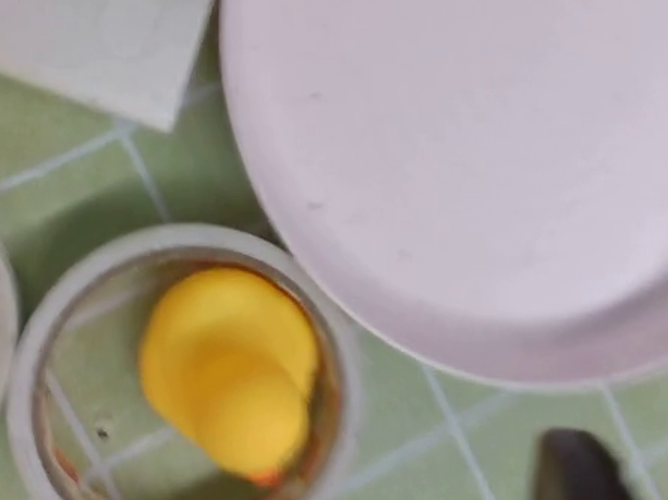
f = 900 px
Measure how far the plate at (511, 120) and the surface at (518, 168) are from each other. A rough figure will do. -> Around 15 millimetres.
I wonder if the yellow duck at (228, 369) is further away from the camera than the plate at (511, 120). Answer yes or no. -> no
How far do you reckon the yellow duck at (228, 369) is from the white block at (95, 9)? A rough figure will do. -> Looks like 104 millimetres.
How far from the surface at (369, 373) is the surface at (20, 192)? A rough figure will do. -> roughly 121 millimetres
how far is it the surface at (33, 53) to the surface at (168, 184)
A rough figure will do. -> Best guess: 53 millimetres.
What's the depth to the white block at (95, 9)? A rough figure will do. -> Somewhere near 246 millimetres.
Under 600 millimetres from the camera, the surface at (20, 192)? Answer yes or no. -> yes
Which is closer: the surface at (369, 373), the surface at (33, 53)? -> It looks like the surface at (33, 53) is nearer.
